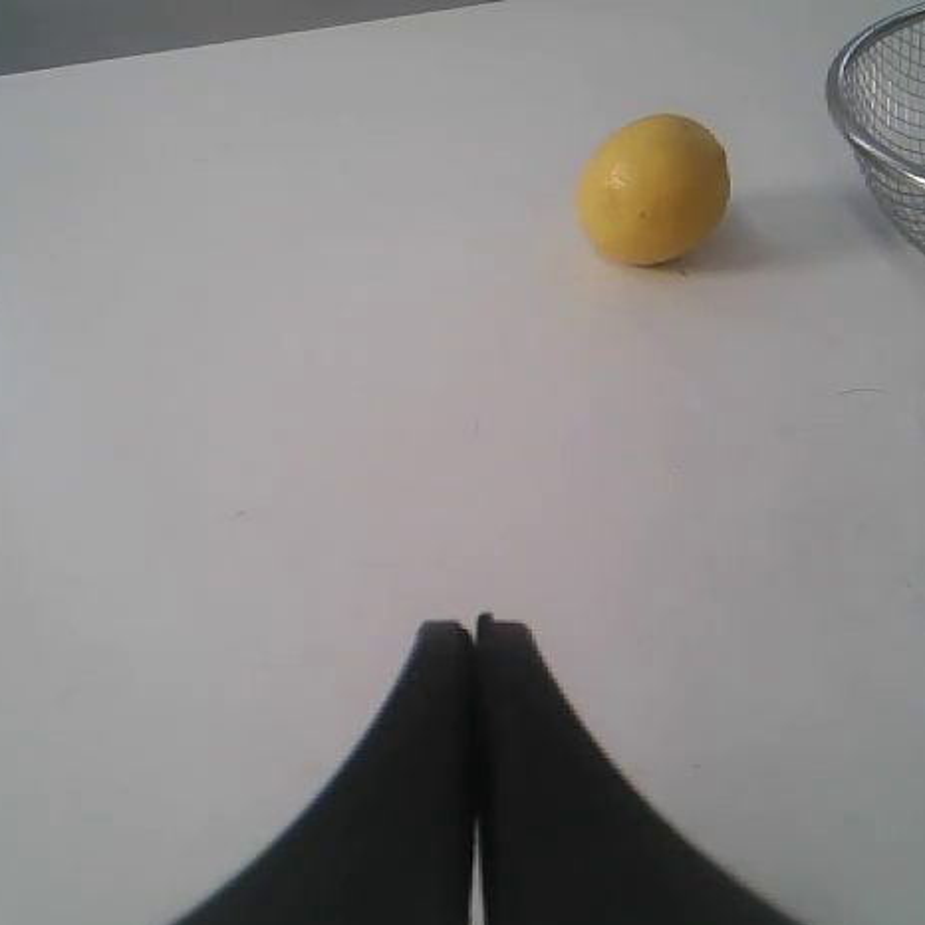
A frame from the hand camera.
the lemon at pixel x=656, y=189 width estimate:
0.061 meters
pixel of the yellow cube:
no yellow cube in this image
